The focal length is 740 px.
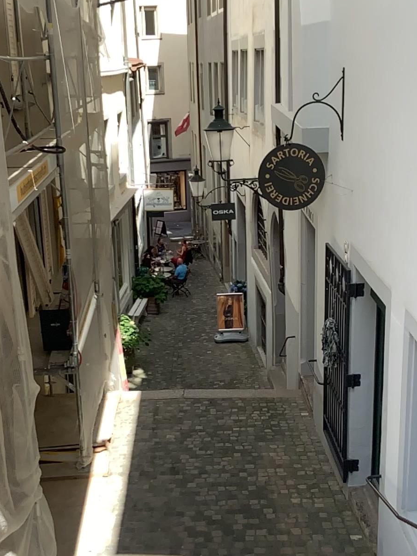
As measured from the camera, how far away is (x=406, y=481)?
485 cm

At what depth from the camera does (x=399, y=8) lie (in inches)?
171

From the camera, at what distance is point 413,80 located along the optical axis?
4.15 m

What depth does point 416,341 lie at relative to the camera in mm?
4469
